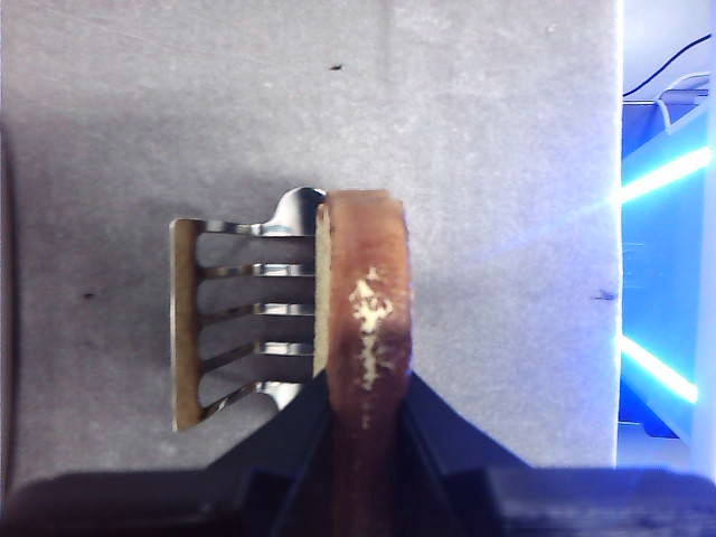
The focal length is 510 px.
- more distant of the spot at x=135, y=18 / the spot at x=207, y=433: spot at x=135, y=18
- more distant of the spot at x=101, y=431 / the crust located at x=364, y=301: spot at x=101, y=431
- more distant of the spot at x=236, y=444 / the spot at x=156, y=417: spot at x=156, y=417
- sensor-to-spot at x=382, y=225 distance (millimeters): 102
- the spot at x=369, y=472 distance from lens (millimeters): 97
- est. distance the spot at x=369, y=472 to the spot at x=236, y=444 (millimeters): 26
- Euclidean the spot at x=382, y=225–the crust located at x=364, y=301 (millimeters): 17
- estimated 3D distance, the spot at x=101, y=431 to the spot at x=156, y=417 (millimeters): 30
